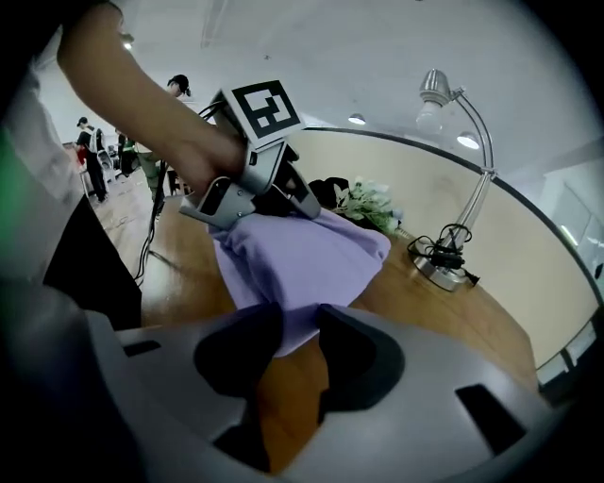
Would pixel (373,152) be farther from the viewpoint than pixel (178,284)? Yes.
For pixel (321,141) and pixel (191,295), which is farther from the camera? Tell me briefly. I think pixel (321,141).
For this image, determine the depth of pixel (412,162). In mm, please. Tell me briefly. Close to 337 mm.
